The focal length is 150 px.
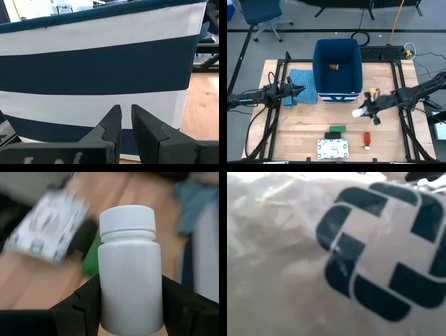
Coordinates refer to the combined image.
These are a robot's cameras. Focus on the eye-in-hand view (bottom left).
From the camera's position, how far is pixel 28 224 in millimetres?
324

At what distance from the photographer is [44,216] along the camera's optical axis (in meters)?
0.343

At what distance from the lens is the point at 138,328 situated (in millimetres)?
75

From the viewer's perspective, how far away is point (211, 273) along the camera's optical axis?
0.634ft

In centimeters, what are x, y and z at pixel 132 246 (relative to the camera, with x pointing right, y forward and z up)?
(1.3, 7.9, 0.4)

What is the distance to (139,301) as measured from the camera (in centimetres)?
7.7

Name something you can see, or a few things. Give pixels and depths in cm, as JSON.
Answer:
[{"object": "small white capped bottle", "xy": [128, 263], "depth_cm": 7.8}, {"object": "cap", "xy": [126, 217], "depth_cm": 8.2}]

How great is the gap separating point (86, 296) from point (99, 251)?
30 millimetres

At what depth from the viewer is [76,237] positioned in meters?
0.341

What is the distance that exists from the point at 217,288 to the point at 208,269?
0.036m

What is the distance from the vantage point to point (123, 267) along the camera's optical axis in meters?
0.079

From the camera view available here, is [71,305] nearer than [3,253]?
Yes

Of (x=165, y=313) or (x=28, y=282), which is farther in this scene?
(x=28, y=282)

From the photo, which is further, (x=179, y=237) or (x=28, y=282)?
(x=179, y=237)

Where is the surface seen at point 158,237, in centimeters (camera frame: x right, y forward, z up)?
(13.5, 40.6, 4.5)

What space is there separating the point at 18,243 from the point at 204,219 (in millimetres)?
359

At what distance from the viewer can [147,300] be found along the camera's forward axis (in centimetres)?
7.8

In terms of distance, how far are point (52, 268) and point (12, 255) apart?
10.3 centimetres
